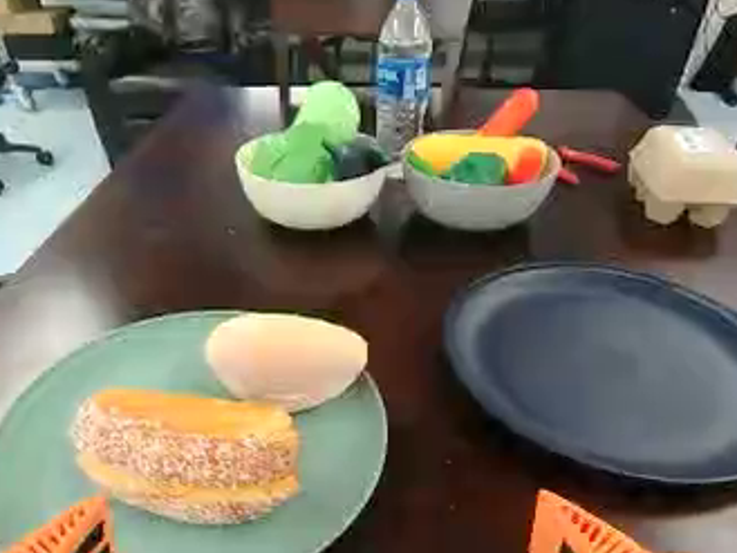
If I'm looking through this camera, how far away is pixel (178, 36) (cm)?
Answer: About 262cm.
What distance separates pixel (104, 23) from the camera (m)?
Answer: About 3.24m from the camera.
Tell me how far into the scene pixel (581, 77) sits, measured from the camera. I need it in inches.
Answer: Roughly 121in.
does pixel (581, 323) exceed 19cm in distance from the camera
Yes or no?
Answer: yes
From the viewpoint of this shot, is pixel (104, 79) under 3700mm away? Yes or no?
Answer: yes
